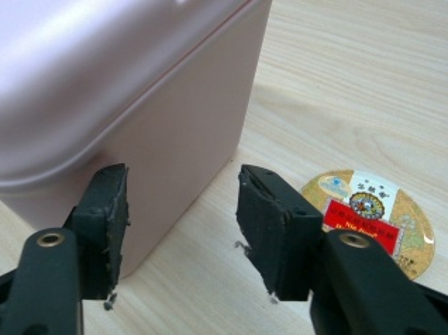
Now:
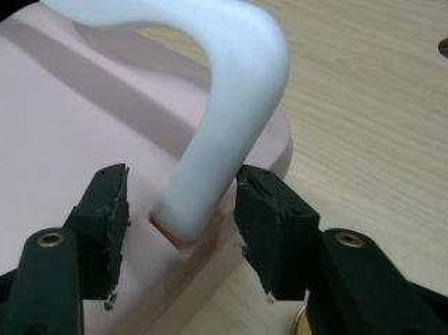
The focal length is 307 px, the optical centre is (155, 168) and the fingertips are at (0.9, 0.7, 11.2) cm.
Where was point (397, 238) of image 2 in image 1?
[383, 132]
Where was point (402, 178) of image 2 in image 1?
[381, 81]
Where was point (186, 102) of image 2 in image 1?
out of view
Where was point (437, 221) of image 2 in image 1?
[419, 114]
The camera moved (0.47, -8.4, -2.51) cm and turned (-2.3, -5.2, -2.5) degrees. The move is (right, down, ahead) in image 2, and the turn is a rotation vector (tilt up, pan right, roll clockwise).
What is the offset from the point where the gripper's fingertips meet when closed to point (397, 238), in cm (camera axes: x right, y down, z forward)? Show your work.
In image 1: (383, 132)
Lens distortion: small
With the camera's turn undone = (383, 132) rotated by (2.3, 5.2, 2.5) degrees = (433, 128)
Parallax in y = 128 - 238 = -110 px
Pixels from centre = 128 - 168 = -40 px
Depth = (focal length * move down - pixels from centre * move ahead) / parallax = (307 * (-8.4) - (-40) * (-2.51)) / (-110) = (-2578.8 - 100.4) / (-110) = -2679.2 / (-110) = 24.4 cm
Right of the camera ≈ 19.4 cm
Down from the camera ≈ 5.6 cm
Offset = (right, down, depth) - fingertips = (19.4, 5.6, 24.4) - (0.9, 0.7, 11.2) = (18.5, 4.9, 13.2) cm
If I closed now, would that point be between the fingertips? no
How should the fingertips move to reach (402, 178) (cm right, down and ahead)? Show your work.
In image 1: (381, 81)
Lens distortion: small
With the camera's turn undone = (381, 81) rotated by (2.3, 5.2, 2.5) degrees = (435, 72)
Parallax in y = 72 - 178 = -106 px
Pixels from centre = 72 - 168 = -96 px
Depth = (focal length * move down - pixels from centre * move ahead) / parallax = (307 * (-8.4) - (-96) * (-2.51)) / (-106) = (-2578.8 - 240.96) / (-106) = -2819.76 / (-106) = 26.6 cm
Right of the camera ≈ 21.6 cm
Down from the camera ≈ 0.8 cm
Offset = (right, down, depth) - fingertips = (21.6, 0.8, 26.6) - (0.9, 0.7, 11.2) = (20.7, 0.1, 15.4) cm
If I closed now, would that point be between the fingertips? no
